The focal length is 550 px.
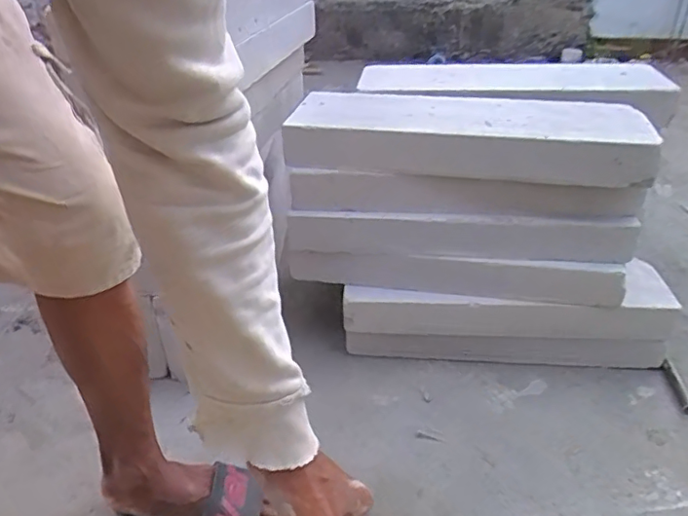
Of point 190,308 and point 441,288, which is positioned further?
point 441,288

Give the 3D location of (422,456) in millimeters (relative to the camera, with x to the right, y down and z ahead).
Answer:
(129, 325, 910)

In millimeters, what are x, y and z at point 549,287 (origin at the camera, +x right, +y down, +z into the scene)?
(374, 54, 1011)

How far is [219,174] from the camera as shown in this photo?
1.142 ft

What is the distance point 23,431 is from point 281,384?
0.78 meters

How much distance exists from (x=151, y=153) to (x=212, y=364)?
0.510ft

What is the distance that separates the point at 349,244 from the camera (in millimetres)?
1027

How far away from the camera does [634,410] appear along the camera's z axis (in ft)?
3.31

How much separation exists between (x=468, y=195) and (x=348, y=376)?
406mm

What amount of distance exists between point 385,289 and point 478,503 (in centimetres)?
38.1

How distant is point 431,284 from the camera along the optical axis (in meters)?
0.99

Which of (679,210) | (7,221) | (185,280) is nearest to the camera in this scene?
(185,280)

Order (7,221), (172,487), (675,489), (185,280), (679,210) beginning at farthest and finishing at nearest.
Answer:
(679,210) > (675,489) > (172,487) > (7,221) > (185,280)

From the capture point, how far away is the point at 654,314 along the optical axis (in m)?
1.02

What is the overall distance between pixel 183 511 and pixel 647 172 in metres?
0.83

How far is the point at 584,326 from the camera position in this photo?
1.04m

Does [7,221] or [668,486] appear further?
[668,486]

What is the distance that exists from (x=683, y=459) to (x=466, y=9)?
2.31 meters

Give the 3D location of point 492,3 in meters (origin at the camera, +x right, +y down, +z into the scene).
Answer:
(0.680, -1.165, 2.536)

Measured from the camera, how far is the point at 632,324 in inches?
40.72

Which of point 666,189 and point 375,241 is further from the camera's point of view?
point 666,189

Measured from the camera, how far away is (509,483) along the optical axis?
87.3 cm

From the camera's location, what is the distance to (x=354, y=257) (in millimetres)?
1023
